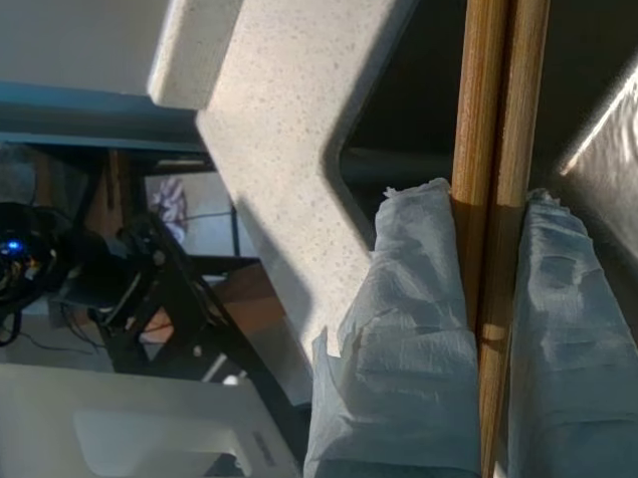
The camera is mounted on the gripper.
Input: Estimate the true distance between point (x=285, y=27) and the white bin located at (x=127, y=444).
Output: 30.4 cm or so.
Input: i need the depth for point (x=610, y=131)
Output: Maybe 43.9 cm.
Input: Depth of the white bin located at (x=127, y=444) from the viewer?
Output: The depth is 46.9 cm.
Input: Is it point (x=215, y=440) or point (x=303, y=103) that's farther from the camera?
Output: Point (x=215, y=440) is the farther one.
Input: Now find how far point (x=610, y=131) is from point (x=616, y=46).
Output: 5.9 cm
Input: For this image, determine the depth of point (x=616, y=46).
Output: It's 41.6 cm away.
Input: What is the depth value of point (x=50, y=385)?
Output: Its depth is about 46.7 cm.
Input: If you stretched a string from point (x=50, y=385) straight to point (x=303, y=103), how long would it be?
Output: Straight line: 25.6 cm.
